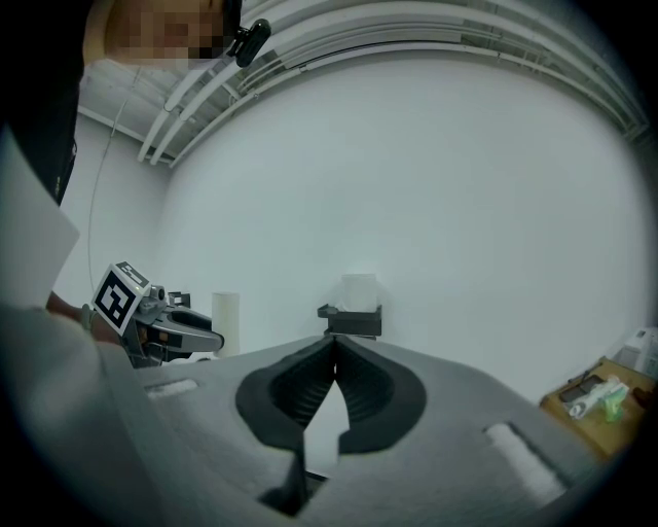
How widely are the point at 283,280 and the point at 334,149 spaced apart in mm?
555

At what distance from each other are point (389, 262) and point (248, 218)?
2.056 feet

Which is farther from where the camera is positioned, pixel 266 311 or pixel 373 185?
pixel 266 311

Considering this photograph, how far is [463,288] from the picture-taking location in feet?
1.205

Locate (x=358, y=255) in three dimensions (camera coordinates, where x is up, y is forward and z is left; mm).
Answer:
(12, 480, -85)

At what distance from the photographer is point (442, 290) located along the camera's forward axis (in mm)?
388

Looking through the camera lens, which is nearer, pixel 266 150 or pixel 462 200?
pixel 462 200

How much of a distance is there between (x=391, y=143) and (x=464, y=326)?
0.662 m

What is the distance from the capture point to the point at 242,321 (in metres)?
0.617

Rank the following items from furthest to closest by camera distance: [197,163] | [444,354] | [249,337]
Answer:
[197,163] > [249,337] > [444,354]

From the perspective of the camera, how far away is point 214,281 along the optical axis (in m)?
0.703

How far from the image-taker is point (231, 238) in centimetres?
68.4

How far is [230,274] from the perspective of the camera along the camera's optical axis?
0.661 m

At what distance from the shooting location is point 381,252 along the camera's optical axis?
45.7 centimetres

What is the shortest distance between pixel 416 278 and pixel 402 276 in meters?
0.043

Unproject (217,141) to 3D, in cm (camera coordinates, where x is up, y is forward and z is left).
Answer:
(98.9, 93.9, 95.2)

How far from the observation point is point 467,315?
35.4 cm
